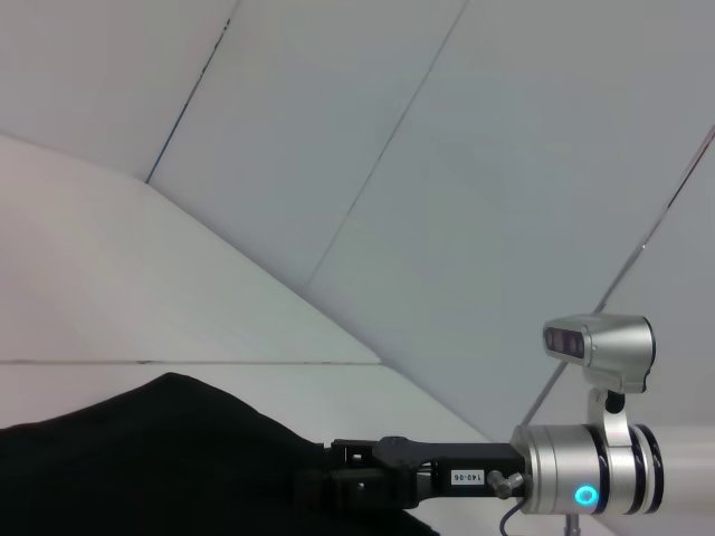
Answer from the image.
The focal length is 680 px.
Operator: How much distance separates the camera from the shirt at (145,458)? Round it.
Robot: 16 inches.
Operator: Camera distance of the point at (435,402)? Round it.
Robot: 35 inches.
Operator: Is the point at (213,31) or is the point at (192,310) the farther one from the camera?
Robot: The point at (213,31).
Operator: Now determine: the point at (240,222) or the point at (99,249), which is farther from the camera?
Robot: The point at (240,222).
